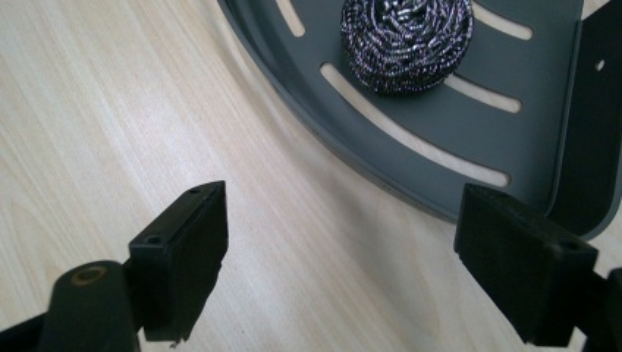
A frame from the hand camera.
distance from camera to point 181,46, in metres? Use a full sentence.
In this image, the depth of point 181,46 is roughly 0.186 meters.
Tell me the distance from the viewpoint to point 530,261. Give it in metres. Tell me briefly.
The picture puts point 530,261 at a depth of 0.069 meters.
What's the camera depth reading for point 178,71, in metres? Tell me briefly.
In camera coordinates, point 178,71 has a depth of 0.185 meters.
Distance of point 342,125 from the lens, in metres? Tell me briefly.
From the lens, point 342,125 is about 0.175 meters away.
How long would a straight line from point 178,71 to point 342,125 be, in metres? Tell me briefly.
Point 178,71 and point 342,125 are 0.101 meters apart.
Could you tell me how far apart point 311,81 and point 618,200 really are, in metres? Use a full sentence.
Measured in 3D, the distance from point 311,81 to point 618,200 is 0.151 meters.
Please estimate how far point 530,261 lies from point 181,46. Give it in metres. Tell me briefly.
The distance separating point 530,261 and point 181,46 is roughly 0.195 meters.
Are the camera and point 420,68 more than 0.1 meters apart?
yes
